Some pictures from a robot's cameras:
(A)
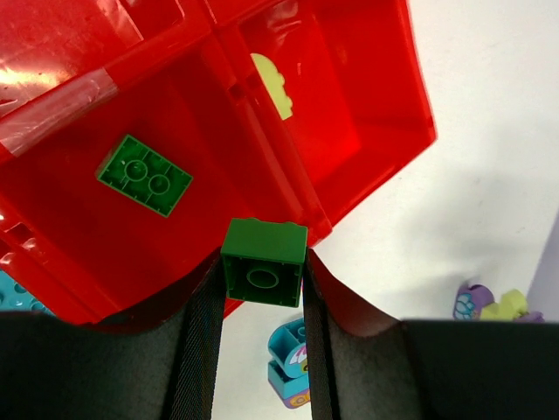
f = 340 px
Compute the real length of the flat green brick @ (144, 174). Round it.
Around 5 cm.
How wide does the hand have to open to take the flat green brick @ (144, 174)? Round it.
Around 3 cm.
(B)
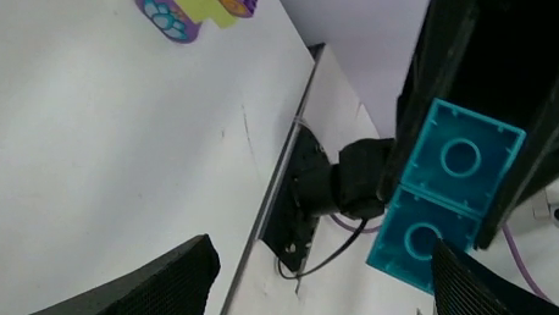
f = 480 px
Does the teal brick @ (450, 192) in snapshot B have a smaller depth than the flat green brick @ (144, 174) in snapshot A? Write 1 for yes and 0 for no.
1
